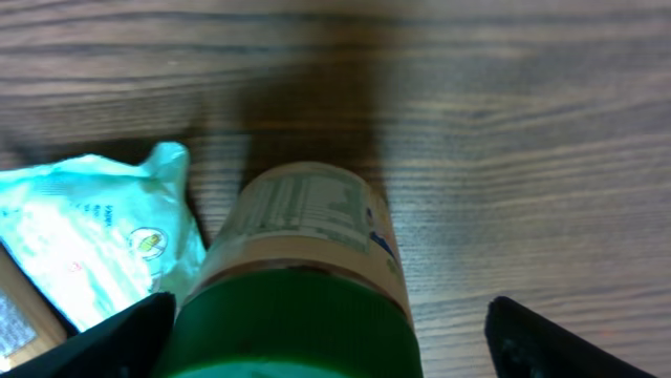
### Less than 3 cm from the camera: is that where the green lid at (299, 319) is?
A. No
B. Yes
A.

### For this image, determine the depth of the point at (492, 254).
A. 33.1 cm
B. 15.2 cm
B.

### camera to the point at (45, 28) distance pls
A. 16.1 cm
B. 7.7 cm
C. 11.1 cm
C.

